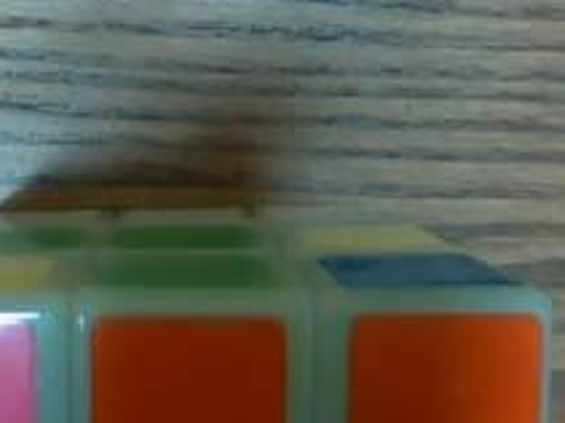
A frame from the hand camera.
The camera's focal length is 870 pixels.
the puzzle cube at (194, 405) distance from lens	0.066 metres
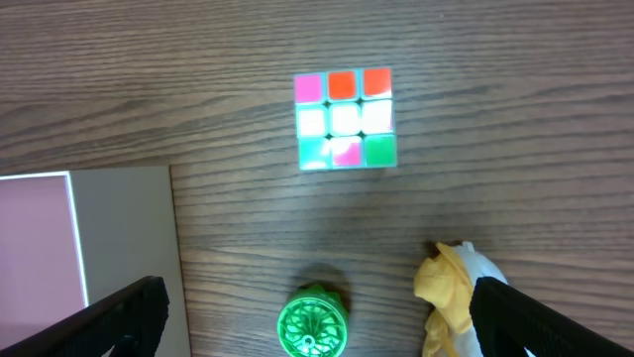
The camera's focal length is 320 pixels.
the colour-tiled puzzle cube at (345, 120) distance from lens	0.180 metres
